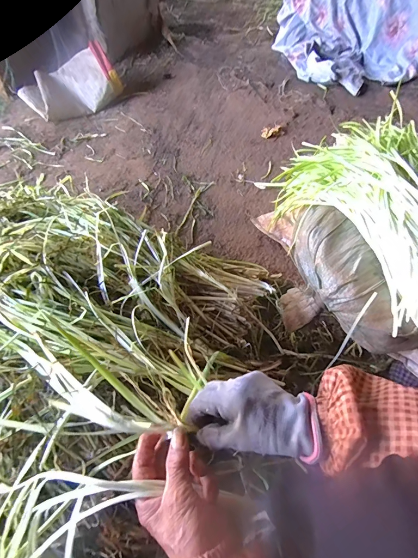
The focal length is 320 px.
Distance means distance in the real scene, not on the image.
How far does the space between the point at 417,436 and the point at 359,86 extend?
149.4cm

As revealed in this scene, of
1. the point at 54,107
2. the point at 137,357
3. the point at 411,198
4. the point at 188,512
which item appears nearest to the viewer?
the point at 188,512

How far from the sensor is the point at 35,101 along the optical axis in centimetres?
131.1

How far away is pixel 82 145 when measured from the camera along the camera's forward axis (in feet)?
3.885

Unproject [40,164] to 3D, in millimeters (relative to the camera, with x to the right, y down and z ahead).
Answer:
(-598, -403, 1122)

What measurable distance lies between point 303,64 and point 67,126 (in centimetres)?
105.5

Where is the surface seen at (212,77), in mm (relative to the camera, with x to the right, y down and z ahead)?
(16, -917, 1441)

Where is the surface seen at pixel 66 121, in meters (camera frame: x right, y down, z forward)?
(-0.571, -0.632, 1.272)

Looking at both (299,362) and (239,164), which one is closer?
(299,362)

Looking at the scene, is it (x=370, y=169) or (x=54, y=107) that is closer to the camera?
(x=370, y=169)

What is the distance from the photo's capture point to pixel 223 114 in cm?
127.6

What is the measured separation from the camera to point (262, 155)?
3.664 ft

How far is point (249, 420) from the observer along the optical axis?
1.026 ft

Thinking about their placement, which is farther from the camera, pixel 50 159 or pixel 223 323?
pixel 50 159

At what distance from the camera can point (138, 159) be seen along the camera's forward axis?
44.10 inches

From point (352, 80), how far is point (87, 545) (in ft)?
5.561

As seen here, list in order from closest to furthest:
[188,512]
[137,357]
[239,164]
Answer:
[188,512]
[137,357]
[239,164]

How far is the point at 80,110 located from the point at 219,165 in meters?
0.660

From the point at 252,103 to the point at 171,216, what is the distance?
707 mm

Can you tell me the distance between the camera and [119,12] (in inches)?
56.29

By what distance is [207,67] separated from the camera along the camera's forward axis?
1504mm

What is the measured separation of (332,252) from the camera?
602 millimetres

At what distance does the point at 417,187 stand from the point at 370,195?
7.6 centimetres
